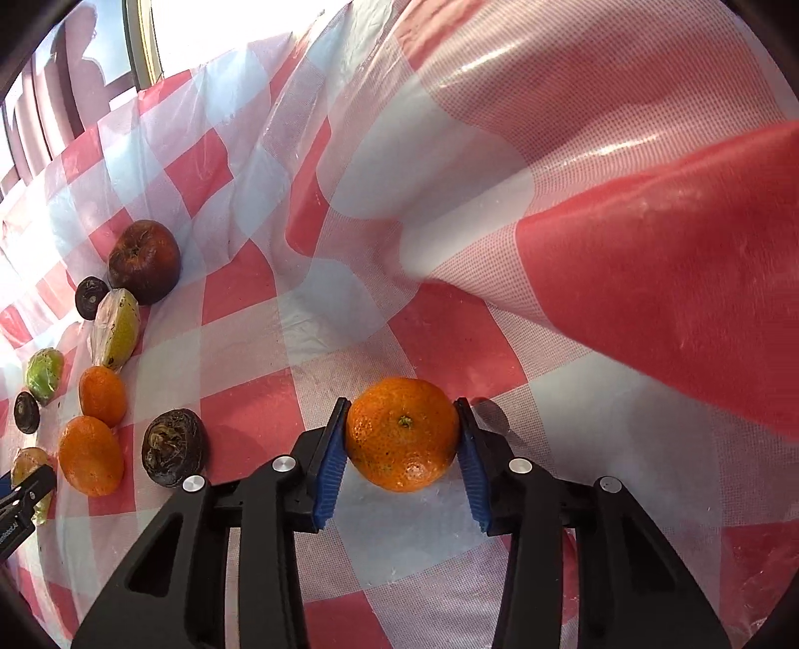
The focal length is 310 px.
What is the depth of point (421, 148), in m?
0.07
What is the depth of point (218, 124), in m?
0.17
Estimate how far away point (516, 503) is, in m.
0.07
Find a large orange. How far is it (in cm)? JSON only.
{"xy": [400, 440], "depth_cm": 9.1}
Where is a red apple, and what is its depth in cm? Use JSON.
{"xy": [145, 257], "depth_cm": 16.3}
